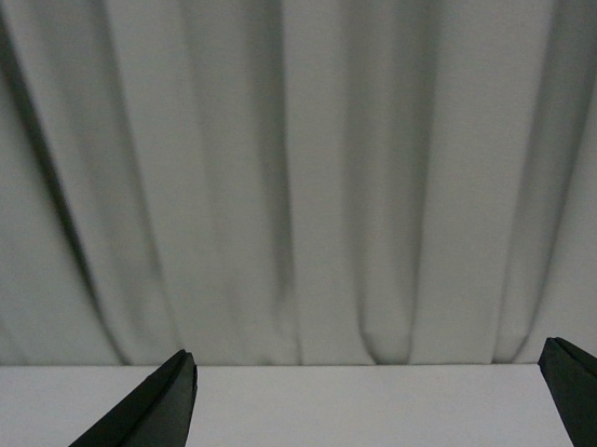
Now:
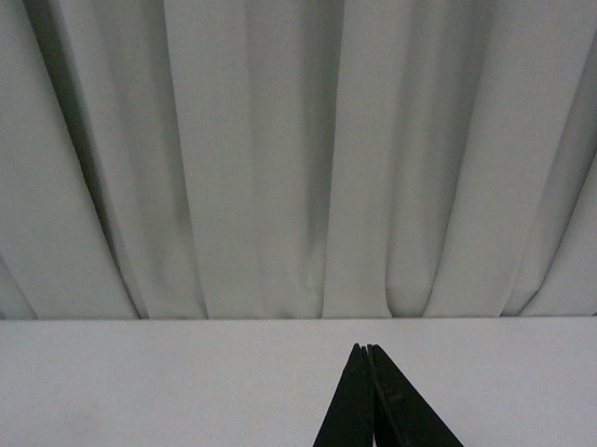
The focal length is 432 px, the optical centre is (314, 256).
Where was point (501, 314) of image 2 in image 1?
[492, 362]
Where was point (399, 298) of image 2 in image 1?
[380, 344]
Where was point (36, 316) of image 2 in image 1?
[27, 362]
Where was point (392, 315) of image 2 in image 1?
[375, 362]
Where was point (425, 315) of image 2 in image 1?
[410, 363]
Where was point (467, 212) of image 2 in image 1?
[435, 254]
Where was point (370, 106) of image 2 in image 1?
[319, 152]
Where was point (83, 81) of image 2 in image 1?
[51, 141]
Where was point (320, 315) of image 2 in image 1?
[300, 362]
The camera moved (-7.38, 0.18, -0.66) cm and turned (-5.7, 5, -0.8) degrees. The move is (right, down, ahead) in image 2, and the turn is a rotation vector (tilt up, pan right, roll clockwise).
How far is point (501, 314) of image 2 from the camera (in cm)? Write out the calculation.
In image 1: (492, 362)
Lens distortion: small
With the camera's turn undone = (492, 362) rotated by (5.7, -5, 0.8) degrees = (445, 317)
Shift in x = 445 - 501 = -56 px
Pixels from centre = 445 - 314 = 131 px
Depth = (focal length × move right - pixels from centre × move ahead) / shift = (432 × (-7.38) - 131 × (-0.66)) / (-56) = (-3188.16 - (-86.46)) / (-56) = -3101.7 / (-56) = 55.4 cm
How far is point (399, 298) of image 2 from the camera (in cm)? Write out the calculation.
In image 1: (380, 344)
Lens distortion: small
With the camera's turn undone = (380, 344) rotated by (5.7, -5, 0.8) degrees = (340, 300)
Shift in x = 340 - 399 = -59 px
Pixels from centre = 340 - 314 = 26 px
Depth = (focal length × move right - pixels from centre × move ahead) / shift = (432 × (-7.38) - 26 × (-0.66)) / (-59) = (-3188.16 - (-17.16)) / (-59) = -3171 / (-59) = 53.7 cm
